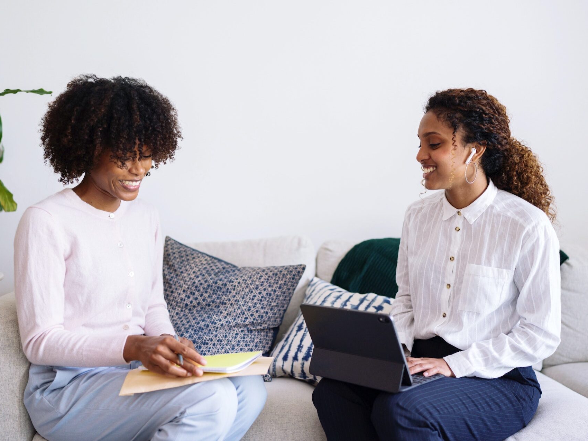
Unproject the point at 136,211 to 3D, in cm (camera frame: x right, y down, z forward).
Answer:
(-45, -2, 155)

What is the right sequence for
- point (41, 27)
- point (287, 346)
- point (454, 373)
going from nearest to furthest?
point (454, 373), point (287, 346), point (41, 27)

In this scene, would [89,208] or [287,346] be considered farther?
[287,346]

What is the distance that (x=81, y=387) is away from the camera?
128 cm

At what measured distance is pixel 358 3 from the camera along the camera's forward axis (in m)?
2.26

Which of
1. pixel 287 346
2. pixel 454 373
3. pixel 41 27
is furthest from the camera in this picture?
pixel 41 27

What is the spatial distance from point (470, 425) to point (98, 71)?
6.13 ft

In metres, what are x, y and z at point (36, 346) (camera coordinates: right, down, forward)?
(-0.59, 0.29, 1.24)

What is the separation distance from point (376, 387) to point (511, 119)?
156 cm

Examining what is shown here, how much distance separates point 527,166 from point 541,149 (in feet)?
3.33

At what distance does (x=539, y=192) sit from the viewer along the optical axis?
1.45m

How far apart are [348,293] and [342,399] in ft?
1.97

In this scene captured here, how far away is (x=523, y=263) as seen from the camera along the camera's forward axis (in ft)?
4.33

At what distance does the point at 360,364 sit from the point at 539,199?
68 centimetres

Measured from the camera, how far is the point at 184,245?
6.59 ft

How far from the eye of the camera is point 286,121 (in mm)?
2270

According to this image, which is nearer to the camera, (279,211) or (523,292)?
(523,292)

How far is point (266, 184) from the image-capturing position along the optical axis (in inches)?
89.9

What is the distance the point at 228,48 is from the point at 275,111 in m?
0.32

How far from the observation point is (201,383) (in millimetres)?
1216

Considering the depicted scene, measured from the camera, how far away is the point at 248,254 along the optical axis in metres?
2.04

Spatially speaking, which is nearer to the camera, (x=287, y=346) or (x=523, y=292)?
(x=523, y=292)

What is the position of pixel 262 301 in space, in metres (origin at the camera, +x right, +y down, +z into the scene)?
(-0.11, 0.27, 1.84)
